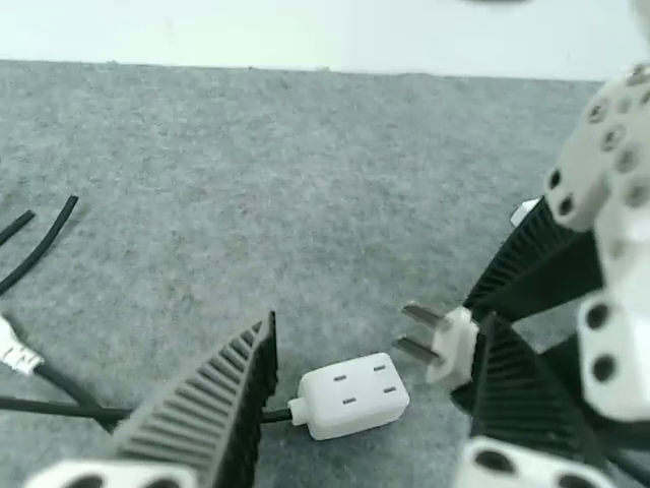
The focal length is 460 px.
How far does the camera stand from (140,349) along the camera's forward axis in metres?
0.23

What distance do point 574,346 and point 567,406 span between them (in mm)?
23

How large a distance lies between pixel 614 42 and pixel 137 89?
1.723ft

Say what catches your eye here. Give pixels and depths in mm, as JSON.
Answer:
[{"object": "socket", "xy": [350, 394], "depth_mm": 217}]

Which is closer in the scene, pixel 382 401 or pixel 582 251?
pixel 582 251

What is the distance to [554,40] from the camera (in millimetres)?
508

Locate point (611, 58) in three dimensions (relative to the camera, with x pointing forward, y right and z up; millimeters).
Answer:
(546, 345, 221)

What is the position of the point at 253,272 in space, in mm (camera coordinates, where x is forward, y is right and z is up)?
(279, -42, -17)

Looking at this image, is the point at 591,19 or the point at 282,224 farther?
the point at 591,19

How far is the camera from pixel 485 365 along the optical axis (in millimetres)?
103

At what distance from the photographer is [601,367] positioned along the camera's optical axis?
8.4 cm

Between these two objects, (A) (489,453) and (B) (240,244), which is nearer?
(A) (489,453)

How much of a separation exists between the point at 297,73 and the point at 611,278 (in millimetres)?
414

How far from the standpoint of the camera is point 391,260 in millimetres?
307

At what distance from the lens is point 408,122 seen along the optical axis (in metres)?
0.43

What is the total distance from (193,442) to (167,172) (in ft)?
0.89

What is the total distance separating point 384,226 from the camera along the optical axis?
0.33 meters

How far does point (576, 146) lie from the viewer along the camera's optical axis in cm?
11.8
